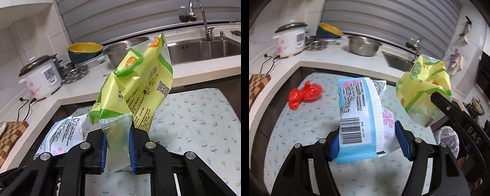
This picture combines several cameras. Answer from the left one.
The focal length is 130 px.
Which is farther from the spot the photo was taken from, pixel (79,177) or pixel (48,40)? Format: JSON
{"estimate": "pixel (48,40)"}

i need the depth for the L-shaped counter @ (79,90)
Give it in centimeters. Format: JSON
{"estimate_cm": 65.0}

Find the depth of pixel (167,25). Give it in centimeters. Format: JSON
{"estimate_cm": 87.0}

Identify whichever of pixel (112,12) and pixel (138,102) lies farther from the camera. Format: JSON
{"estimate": "pixel (112,12)"}

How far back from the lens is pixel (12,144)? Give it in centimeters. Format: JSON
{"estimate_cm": 38.6}

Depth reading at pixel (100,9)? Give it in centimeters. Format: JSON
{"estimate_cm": 86.9}

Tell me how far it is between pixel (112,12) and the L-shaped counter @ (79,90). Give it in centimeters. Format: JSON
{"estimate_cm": 68.7}

